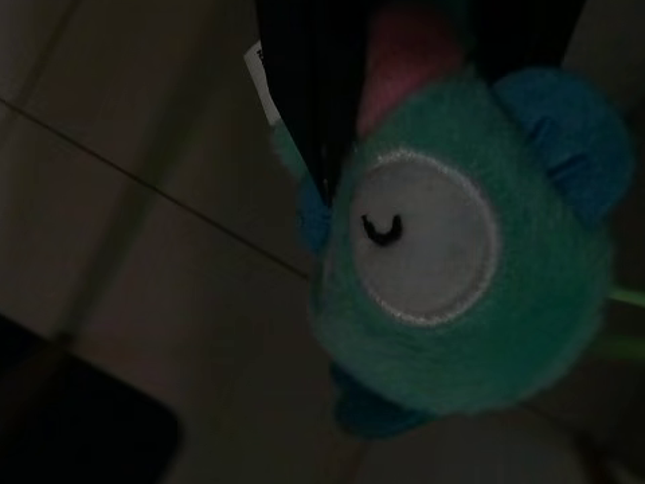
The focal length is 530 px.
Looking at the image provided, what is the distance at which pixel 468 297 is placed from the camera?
2.54 inches

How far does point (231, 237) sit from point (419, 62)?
2.162 ft

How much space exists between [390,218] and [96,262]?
0.719 metres

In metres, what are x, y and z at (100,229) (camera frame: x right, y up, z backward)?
(-0.292, 0.016, -0.719)

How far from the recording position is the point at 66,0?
72.9 centimetres

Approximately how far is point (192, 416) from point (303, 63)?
0.713 meters

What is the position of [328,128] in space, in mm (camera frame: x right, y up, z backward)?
(1, 16, -79)

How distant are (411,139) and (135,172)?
2.309 feet

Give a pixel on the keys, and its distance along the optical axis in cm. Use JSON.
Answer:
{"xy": [457, 272], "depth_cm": 6.5}

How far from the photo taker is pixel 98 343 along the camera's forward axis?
717mm

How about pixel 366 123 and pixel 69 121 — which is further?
pixel 69 121

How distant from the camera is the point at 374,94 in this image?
70mm

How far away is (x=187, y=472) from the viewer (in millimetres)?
719

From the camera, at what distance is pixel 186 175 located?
28.17 inches

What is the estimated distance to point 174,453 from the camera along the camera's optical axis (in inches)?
28.28

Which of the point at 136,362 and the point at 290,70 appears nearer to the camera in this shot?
the point at 290,70

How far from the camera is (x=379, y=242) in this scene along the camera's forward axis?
0.070m
